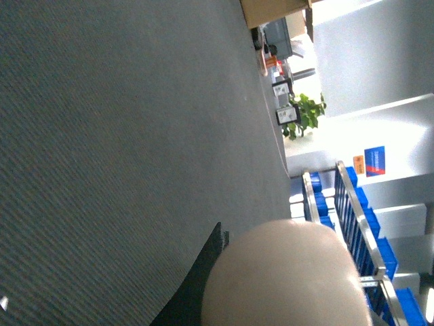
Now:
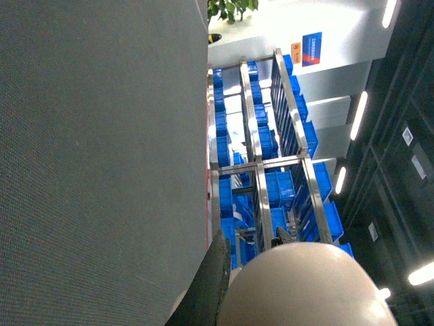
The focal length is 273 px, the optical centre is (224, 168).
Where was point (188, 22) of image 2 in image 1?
[278, 183]
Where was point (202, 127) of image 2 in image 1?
hidden
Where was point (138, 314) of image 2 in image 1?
out of view
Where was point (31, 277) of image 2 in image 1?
out of view
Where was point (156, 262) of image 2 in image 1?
out of view
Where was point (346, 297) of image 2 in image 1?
on the gripper
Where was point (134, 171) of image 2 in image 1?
out of view
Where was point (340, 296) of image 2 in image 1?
on the gripper
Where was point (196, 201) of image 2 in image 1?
out of view
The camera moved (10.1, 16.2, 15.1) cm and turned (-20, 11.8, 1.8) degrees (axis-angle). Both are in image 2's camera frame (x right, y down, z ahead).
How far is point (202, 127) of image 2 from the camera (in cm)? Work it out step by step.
In image 1: hidden, so can't triangulate
Depth ≈ 86.7 cm
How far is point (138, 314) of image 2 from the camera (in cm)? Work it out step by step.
In image 1: out of view, so can't triangulate
Depth ≈ 33.1 cm
